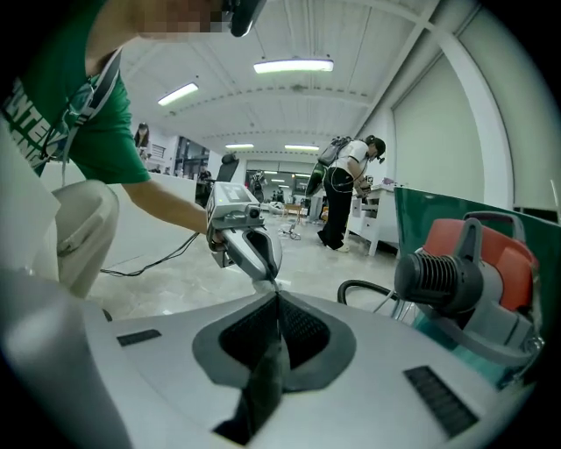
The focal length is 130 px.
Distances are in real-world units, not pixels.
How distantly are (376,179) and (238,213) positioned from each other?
2746 mm

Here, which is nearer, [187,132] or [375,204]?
[375,204]

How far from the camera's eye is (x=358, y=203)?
1373mm

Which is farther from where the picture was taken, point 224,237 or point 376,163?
point 376,163

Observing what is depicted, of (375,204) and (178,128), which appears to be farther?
(178,128)

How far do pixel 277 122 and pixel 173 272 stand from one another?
14.192ft

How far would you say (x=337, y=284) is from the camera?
715 millimetres

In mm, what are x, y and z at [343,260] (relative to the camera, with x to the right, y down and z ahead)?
(573, 301, 1119)

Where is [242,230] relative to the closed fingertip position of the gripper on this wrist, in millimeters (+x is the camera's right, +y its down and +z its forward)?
(-57, -47, 113)

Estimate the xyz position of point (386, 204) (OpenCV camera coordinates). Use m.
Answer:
(1.147, -0.241, 1.199)

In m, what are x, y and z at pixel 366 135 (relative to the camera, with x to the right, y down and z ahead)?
(2.051, -2.168, 2.430)

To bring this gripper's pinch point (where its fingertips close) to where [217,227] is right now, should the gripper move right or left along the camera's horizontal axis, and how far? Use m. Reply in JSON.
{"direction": "left", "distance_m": 0.094}

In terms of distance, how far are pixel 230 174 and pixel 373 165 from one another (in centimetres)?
263.2

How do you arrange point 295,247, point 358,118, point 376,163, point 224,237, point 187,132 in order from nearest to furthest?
point 224,237, point 295,247, point 376,163, point 358,118, point 187,132

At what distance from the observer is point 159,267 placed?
1.966ft

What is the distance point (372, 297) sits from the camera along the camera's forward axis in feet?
1.91

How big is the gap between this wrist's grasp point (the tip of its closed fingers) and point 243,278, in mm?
655

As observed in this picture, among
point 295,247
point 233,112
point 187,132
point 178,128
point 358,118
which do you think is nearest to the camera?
point 295,247

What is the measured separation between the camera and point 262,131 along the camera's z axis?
3920 mm

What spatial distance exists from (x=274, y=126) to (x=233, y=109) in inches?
53.67

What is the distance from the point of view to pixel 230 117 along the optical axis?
3037mm

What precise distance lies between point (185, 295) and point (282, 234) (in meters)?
1.48

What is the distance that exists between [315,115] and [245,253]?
157.90 inches

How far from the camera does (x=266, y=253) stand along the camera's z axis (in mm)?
209

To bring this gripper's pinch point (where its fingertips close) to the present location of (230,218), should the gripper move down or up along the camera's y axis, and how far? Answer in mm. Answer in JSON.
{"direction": "up", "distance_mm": 67}

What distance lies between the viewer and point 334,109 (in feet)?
7.76

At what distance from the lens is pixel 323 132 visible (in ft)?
11.59
